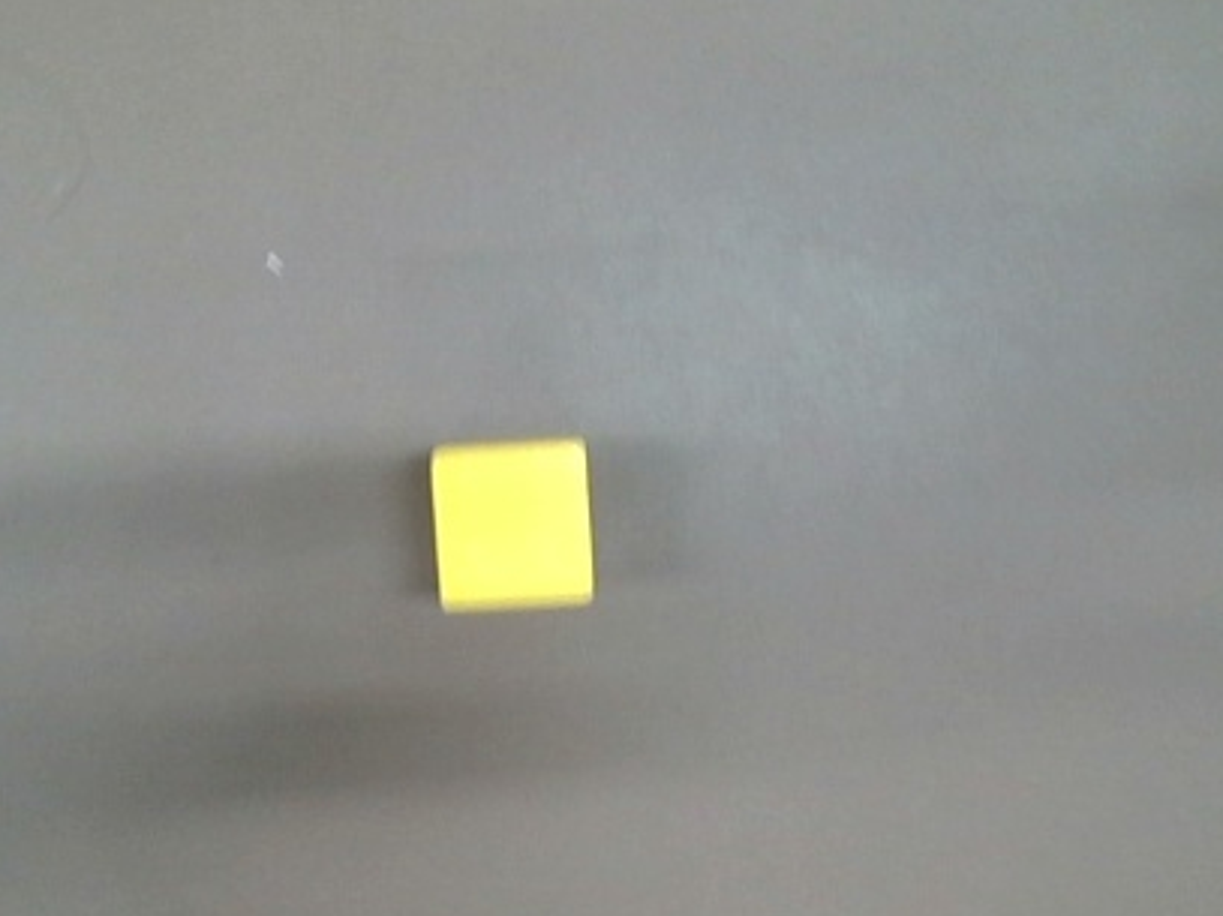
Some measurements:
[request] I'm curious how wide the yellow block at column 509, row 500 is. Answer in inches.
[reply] Approximately 1.9 inches.
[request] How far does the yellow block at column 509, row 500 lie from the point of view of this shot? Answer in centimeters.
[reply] Roughly 37.3 centimeters from the viewpoint.
